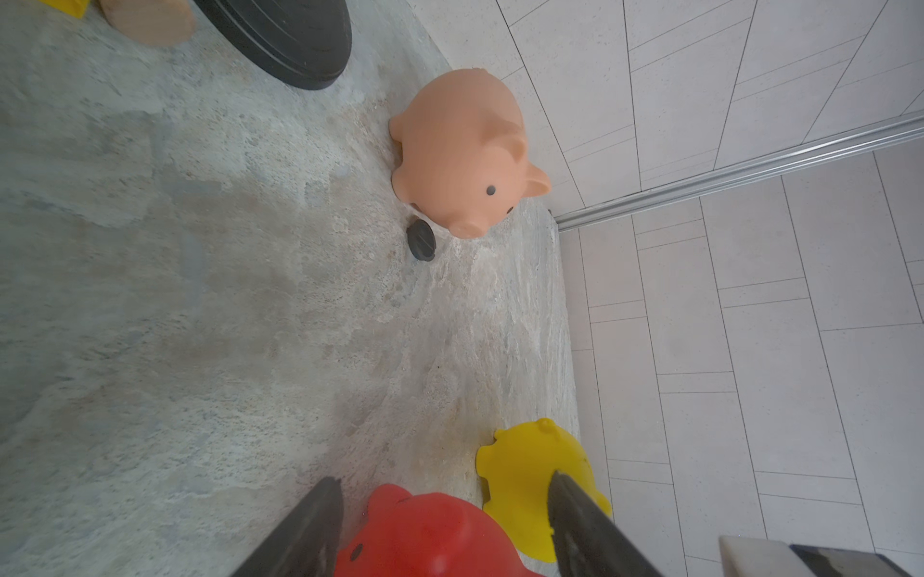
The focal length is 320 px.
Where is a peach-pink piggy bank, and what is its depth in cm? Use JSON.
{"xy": [467, 173], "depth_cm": 22.6}
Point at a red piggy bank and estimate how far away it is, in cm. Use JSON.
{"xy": [425, 535], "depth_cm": 14.3}
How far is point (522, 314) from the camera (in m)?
0.49
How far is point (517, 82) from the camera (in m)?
0.46
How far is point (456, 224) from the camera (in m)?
0.25
